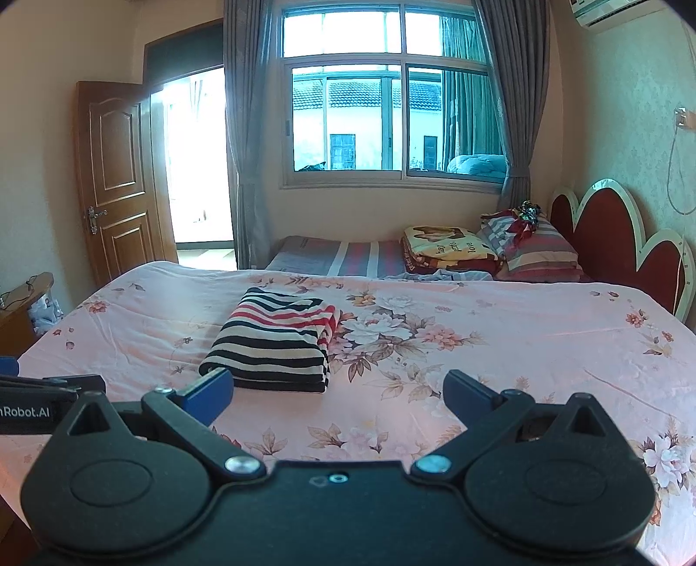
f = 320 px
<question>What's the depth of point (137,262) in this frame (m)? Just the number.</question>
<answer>2.15</answer>
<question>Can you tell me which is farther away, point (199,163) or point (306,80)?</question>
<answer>point (199,163)</answer>
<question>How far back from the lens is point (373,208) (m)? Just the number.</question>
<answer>2.14</answer>
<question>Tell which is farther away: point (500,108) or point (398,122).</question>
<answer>point (398,122)</answer>
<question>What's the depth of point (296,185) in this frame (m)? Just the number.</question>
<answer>2.16</answer>
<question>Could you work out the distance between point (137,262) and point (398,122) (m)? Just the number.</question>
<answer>2.21</answer>
